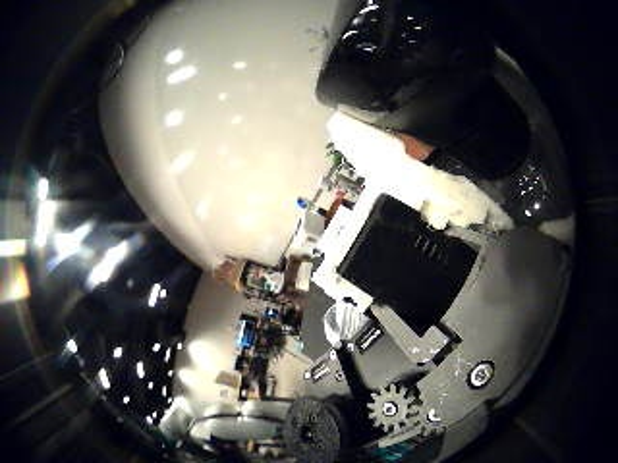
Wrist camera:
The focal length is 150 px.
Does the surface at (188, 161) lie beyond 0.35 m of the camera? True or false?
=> True.
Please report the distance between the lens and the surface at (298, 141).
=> 0.687 m.
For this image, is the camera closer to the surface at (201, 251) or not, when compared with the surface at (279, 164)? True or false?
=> False.
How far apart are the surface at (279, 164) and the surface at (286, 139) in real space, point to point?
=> 0.175 m.
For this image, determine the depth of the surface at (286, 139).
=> 0.687 m.
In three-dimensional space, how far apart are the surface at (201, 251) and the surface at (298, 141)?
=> 3.423 m.
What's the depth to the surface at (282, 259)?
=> 1.839 m.
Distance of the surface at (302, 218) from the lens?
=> 0.930 m.
